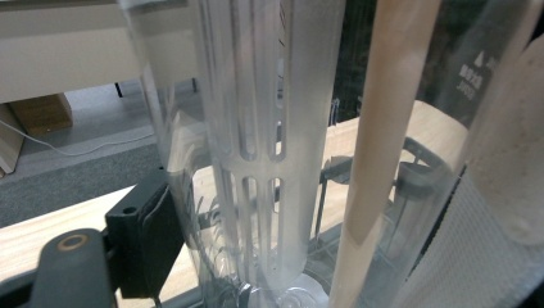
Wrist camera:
Which one is more in the foreground, point [125, 116] or point [16, 90]? Point [16, 90] is nearer the lens.
how far away is point [102, 216] from the camera in this shot 0.9 feet or so.
Where along the depth axis is point [17, 184], counting from the camera? Point [17, 184] sits about 4.1 feet away.
Could you estimate how far point [19, 149] is from the camera? The depth is 4.6 feet.
camera to point [102, 34] distance pls 4.0 feet from the camera.
please estimate depth for point [37, 209] Its depth is about 3.7 feet.
Work out how far point [19, 149] is from point [102, 34]. Close to 2.5 feet.
